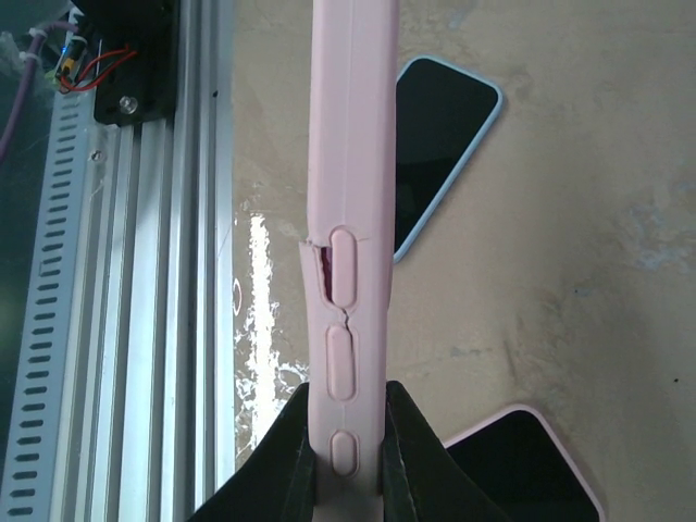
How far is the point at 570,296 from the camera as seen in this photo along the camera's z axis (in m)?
0.259

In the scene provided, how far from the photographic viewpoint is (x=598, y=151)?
281 millimetres

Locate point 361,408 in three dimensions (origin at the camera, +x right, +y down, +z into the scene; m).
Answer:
(0.002, 0.023, 0.065)

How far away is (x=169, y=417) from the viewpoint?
28.6cm

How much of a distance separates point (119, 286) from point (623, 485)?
0.350 meters

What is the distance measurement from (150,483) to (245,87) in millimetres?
299

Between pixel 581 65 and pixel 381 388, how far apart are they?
0.325 m

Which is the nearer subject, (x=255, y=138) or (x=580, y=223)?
(x=580, y=223)

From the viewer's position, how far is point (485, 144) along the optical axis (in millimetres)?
296

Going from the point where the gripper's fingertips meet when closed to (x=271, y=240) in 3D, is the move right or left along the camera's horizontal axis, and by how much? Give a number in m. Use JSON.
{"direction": "left", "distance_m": 0.056}

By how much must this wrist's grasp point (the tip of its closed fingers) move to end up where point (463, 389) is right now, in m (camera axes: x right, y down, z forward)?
(0.069, 0.046, 0.160)

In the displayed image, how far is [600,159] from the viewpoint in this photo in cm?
27.9

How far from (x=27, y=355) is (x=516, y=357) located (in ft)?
1.138

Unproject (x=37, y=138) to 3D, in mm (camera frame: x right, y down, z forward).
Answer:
(-275, -106, 372)

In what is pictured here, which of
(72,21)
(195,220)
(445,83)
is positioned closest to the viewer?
(445,83)

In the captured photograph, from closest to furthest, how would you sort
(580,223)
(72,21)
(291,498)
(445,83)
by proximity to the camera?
1. (291,498)
2. (580,223)
3. (445,83)
4. (72,21)

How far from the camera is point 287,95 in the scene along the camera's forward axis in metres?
0.337

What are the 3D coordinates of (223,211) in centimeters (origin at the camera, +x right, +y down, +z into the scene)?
(-9.4, -3.6, 32.1)

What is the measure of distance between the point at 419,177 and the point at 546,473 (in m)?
0.190

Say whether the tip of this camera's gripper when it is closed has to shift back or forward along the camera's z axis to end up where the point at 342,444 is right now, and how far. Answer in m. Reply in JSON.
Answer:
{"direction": "back", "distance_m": 0.029}

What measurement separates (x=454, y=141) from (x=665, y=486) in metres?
0.233

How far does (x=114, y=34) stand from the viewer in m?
0.355

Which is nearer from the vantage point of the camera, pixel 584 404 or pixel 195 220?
pixel 584 404

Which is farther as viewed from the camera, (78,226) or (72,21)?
(72,21)

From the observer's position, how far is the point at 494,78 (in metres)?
0.309

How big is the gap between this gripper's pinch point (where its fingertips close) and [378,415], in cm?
3.1

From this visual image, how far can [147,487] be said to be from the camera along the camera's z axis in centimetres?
27.5
